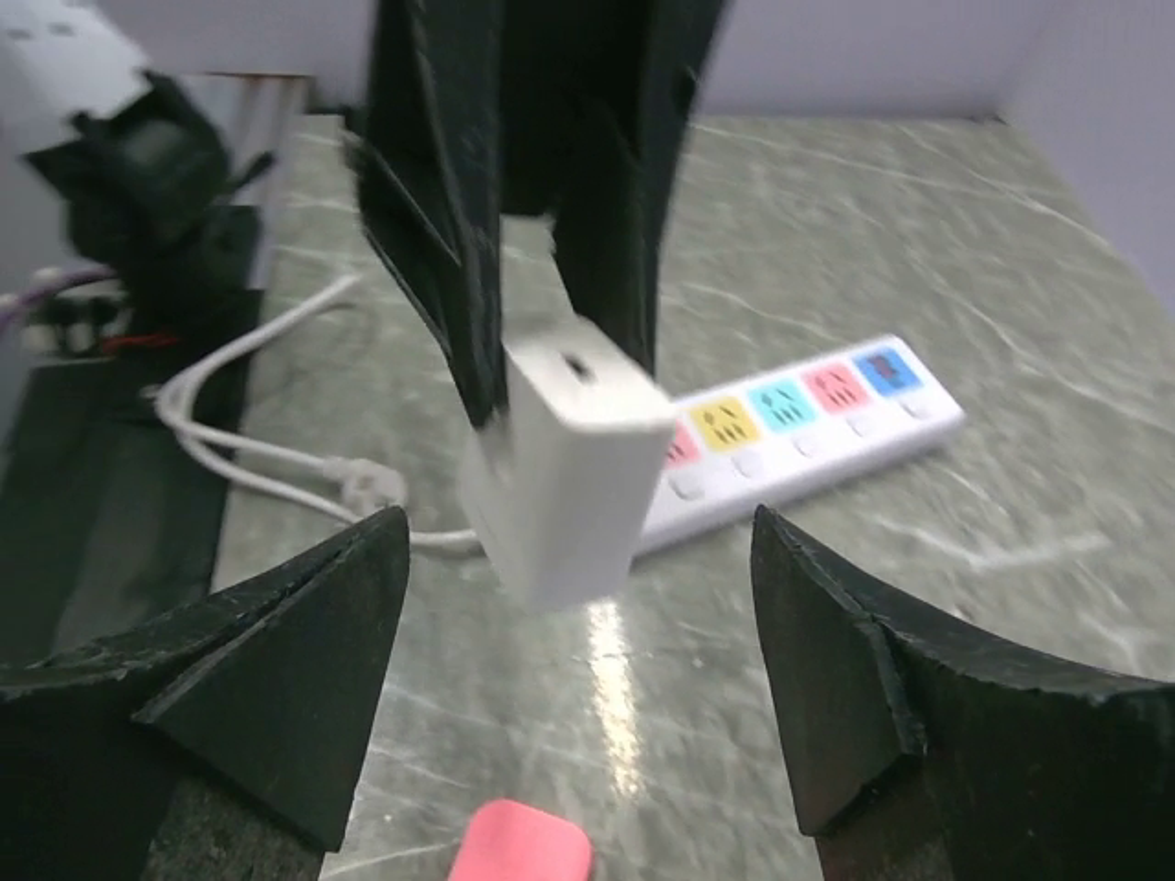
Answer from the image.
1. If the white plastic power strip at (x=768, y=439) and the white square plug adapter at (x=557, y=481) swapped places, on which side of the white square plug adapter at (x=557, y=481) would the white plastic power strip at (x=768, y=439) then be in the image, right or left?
left
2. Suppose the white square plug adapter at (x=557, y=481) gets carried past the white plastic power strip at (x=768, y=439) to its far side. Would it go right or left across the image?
right
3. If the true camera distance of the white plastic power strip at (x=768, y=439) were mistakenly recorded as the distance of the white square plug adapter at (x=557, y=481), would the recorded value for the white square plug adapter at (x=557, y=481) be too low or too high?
too high
